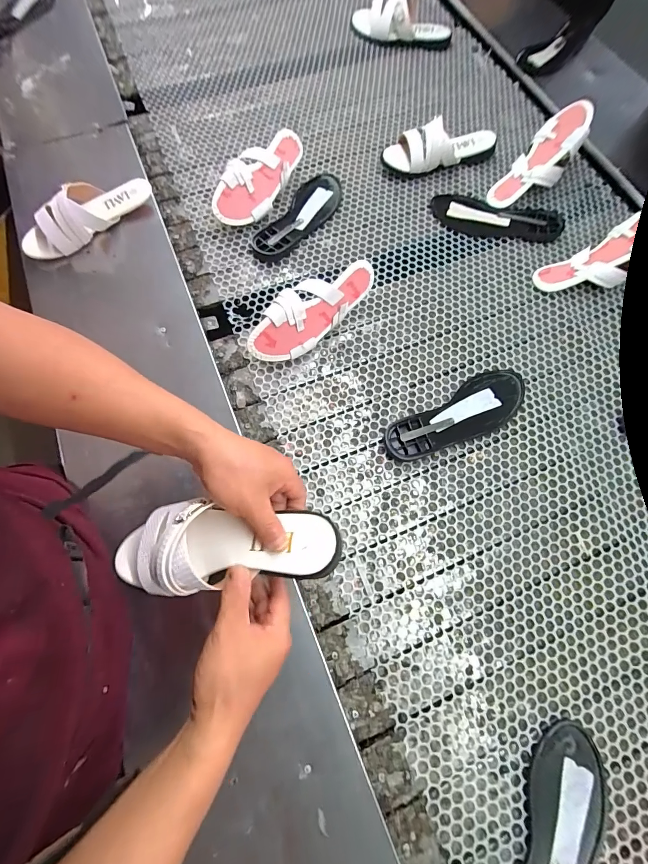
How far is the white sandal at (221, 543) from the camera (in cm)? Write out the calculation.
Edge pixels: (114, 559), (338, 528)
True span: about 21.9 cm
Span in the image = sqrt((338 - 114)^2 + (559 - 528)^2) = 226 px
Focal length: about 360 px
Distance from the camera = focal length * true span / span in the image = 360 * 21.9 / 226 = 34.9 cm
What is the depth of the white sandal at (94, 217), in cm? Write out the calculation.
Edge pixels: (31, 259), (142, 178)
True span: about 23.1 cm
Span in the image = sqrt((142 - 31)^2 + (259 - 178)^2) = 137 px
Distance from the camera = focal length * true span / span in the image = 360 * 23.1 / 137 = 60.7 cm
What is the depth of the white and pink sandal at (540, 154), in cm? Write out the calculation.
Edge pixels: (589, 100), (499, 209)
True span: about 26.5 cm
Span in the image = sqrt((589 - 499)^2 + (209 - 100)^2) = 141 px
Distance from the camera = focal length * true span / span in the image = 360 * 26.5 / 141 = 67.7 cm
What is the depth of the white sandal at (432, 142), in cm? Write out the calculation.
Edge pixels: (381, 160), (496, 134)
True span: about 22.9 cm
Span in the image = sqrt((496 - 381)^2 + (160 - 134)^2) = 118 px
Distance from the camera = focal length * true span / span in the image = 360 * 22.9 / 118 = 69.9 cm
